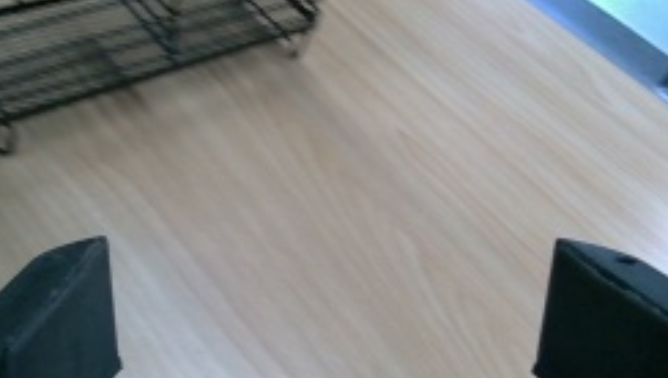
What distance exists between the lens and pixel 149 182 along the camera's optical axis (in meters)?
0.307

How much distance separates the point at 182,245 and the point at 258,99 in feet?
0.392

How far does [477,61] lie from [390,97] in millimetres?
88

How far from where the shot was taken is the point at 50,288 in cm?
7.1

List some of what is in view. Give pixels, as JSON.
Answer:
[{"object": "black wire basket", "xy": [119, 6]}]

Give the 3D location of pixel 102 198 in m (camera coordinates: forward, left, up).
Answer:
(0.293, 0.118, -0.005)

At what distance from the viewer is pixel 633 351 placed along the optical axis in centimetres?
8.1

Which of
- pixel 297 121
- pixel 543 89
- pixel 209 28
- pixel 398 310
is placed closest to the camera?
pixel 398 310

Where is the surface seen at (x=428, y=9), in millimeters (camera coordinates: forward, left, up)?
(480, -71, 137)

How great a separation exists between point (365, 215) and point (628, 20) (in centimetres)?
169.5

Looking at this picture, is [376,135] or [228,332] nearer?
[228,332]

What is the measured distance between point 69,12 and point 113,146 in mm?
117

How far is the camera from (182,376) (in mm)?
245

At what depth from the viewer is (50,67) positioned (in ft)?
1.119

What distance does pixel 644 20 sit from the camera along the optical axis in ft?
5.664

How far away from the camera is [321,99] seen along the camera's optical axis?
0.383 m

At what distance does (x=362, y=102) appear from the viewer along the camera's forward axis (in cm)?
39.0

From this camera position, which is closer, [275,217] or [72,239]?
[72,239]
